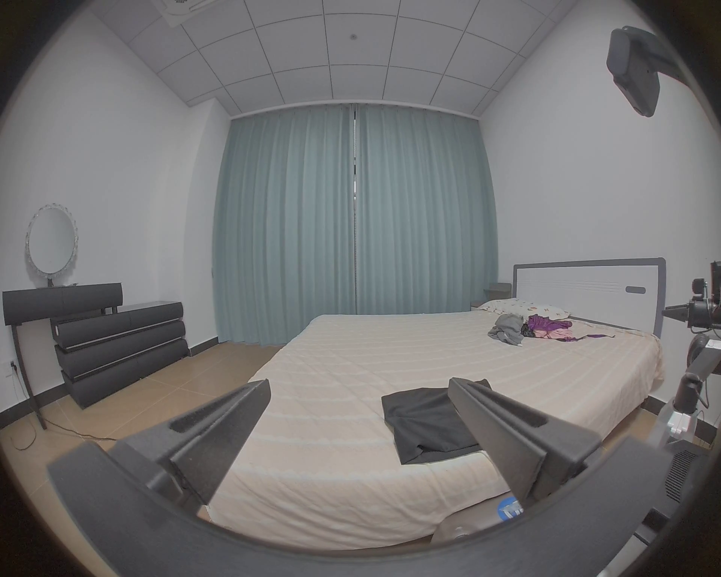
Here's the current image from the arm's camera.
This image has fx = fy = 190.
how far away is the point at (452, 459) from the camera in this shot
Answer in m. 0.263 metres
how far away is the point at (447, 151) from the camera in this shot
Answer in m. 1.920 metres
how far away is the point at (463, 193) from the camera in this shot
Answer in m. 1.956 metres
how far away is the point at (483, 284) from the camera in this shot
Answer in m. 2.055 metres
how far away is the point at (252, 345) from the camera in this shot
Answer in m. 2.000 metres
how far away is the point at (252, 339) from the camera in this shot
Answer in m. 1.989 metres
